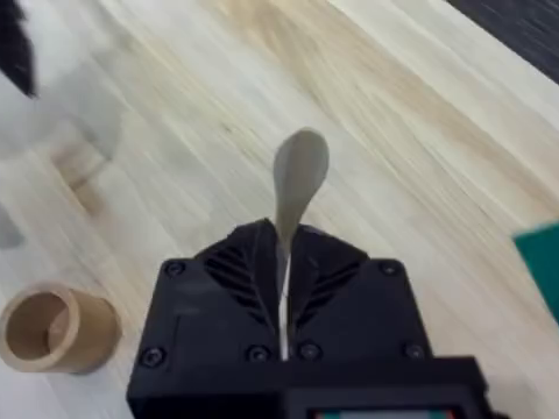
ok so the spot at pixel x=186, y=108 and the spot at pixel x=32, y=304, which one is further away from the camera in this shot
The spot at pixel x=186, y=108.
What is the depth value of the spot at pixel x=266, y=182, in meters?
0.377 m.
What's the z-distance of the spot at pixel x=198, y=239 from the camera, in meters?
0.362 m.
Which one is more distant from the lens: the spot at pixel x=223, y=54 or the spot at pixel x=261, y=204?
The spot at pixel x=223, y=54.
If I'm looking through this camera, how far away is the spot at pixel x=469, y=30, in meters?
0.421 m.
Please compute the straight-line distance between the spot at pixel x=223, y=54 and the spot at pixel x=198, y=239. In meters, please.
0.195 m.
